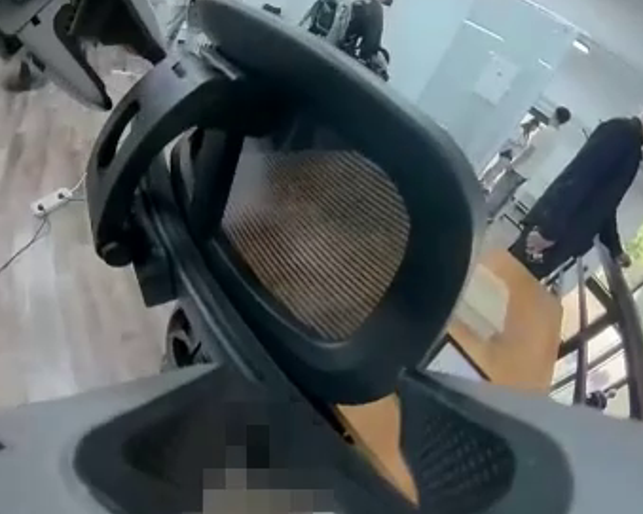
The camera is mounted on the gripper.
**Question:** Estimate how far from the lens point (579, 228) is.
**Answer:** about 998 millimetres

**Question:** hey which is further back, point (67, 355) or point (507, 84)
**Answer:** point (507, 84)

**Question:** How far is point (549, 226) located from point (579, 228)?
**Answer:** about 167 millimetres

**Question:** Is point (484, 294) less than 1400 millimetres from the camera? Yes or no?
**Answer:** yes

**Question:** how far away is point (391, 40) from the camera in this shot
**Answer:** about 2968 millimetres

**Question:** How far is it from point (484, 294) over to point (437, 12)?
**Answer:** about 3530 millimetres

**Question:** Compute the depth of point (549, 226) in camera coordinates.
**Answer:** about 1018 millimetres

